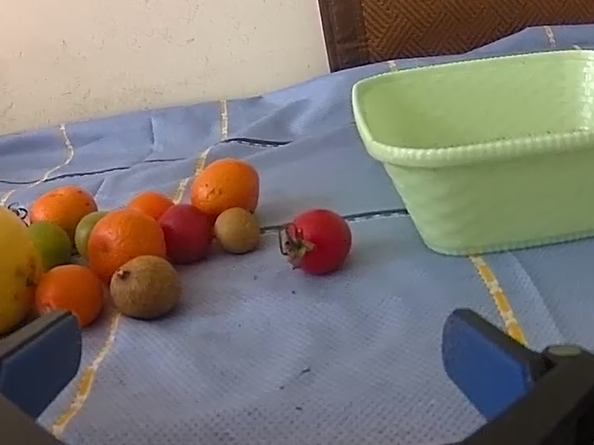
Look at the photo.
Prompt: Which side should I shove the brown fruit at [145, 288] from, left or right, so it slides out of the frame across the closer side edge?
[A] right
[B] left
Response: [A]

Prompt: Is the light green basket at [550, 147]'s pixel x-coordinate greater than half the image width?
[A] no
[B] yes
Response: [B]

